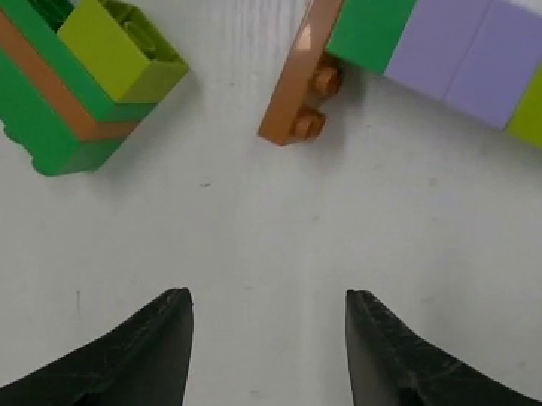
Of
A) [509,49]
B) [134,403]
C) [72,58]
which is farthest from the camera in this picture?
[72,58]

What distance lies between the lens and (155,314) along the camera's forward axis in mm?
125

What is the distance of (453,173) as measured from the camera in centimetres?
20.1

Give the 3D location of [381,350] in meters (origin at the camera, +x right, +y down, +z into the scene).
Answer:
(0.019, 0.025, 0.099)

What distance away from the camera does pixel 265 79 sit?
0.215m

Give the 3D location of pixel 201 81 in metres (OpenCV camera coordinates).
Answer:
(-0.026, -0.045, 0.222)

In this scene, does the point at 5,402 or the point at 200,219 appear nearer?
the point at 5,402

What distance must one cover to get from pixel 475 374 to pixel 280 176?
0.455ft

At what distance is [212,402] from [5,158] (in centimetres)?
13.7

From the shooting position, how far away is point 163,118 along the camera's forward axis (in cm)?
22.9

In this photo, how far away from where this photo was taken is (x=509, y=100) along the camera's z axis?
0.163m

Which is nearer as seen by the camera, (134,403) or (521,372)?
(134,403)

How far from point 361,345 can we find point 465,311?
106mm

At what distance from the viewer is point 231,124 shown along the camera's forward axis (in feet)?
0.727

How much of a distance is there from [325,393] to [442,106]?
119 mm

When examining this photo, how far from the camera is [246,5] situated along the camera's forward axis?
0.698 feet

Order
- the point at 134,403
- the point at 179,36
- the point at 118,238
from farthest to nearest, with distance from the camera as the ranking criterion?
1. the point at 118,238
2. the point at 179,36
3. the point at 134,403

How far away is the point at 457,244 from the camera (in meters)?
0.204

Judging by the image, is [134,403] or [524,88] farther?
[524,88]

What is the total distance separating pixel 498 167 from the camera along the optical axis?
0.196 m

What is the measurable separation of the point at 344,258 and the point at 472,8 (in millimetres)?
96

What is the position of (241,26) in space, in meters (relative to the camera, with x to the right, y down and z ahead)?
(-0.010, -0.064, 0.215)

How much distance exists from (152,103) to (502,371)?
0.163 meters
